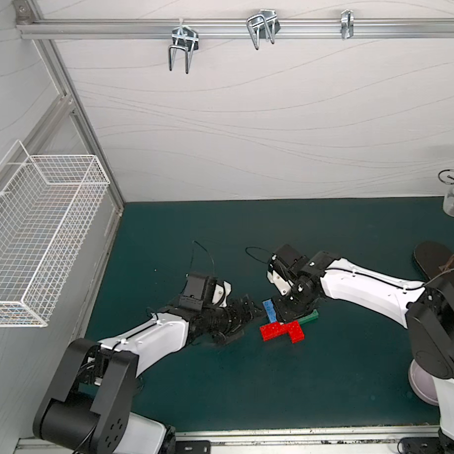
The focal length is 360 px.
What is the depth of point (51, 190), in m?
0.815
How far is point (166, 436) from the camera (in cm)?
65.7
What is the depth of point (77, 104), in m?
0.963
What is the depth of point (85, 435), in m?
0.427
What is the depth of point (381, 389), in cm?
85.7
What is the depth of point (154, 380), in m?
0.852
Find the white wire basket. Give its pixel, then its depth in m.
(11, 253), 0.703 m
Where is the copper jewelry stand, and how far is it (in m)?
(451, 273), 1.040 m
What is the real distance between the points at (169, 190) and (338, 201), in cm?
58.4
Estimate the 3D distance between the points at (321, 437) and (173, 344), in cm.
40.9
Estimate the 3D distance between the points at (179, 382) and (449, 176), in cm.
79.5
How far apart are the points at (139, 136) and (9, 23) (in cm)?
36.7
